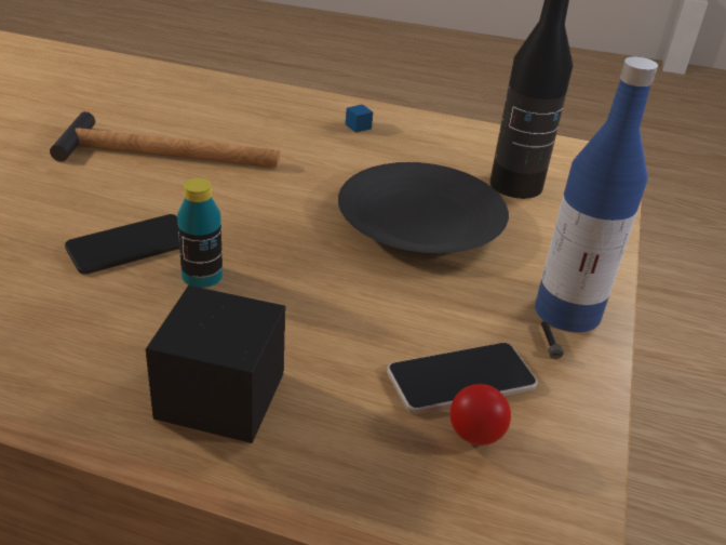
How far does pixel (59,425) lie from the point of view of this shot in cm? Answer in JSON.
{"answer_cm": 75.6}
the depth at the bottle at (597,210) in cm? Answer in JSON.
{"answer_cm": 83.5}
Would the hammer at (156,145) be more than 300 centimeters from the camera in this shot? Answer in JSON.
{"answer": false}
